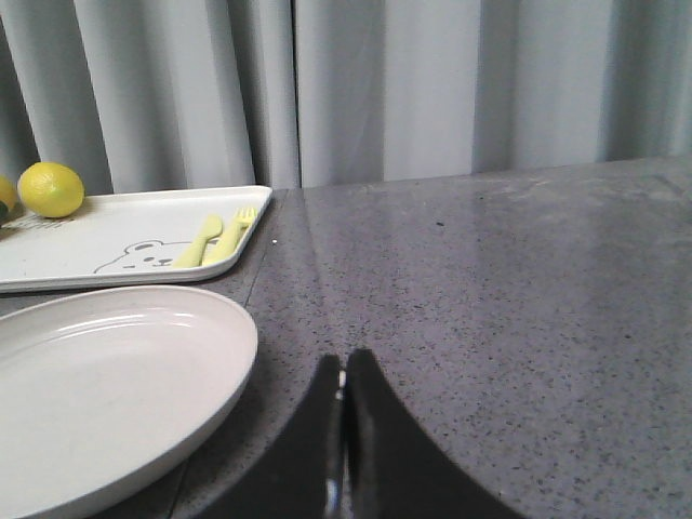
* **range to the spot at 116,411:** 285 mm
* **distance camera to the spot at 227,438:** 259 mm
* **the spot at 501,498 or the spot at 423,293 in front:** the spot at 501,498
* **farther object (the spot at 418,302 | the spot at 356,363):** the spot at 418,302
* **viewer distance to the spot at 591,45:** 659 mm
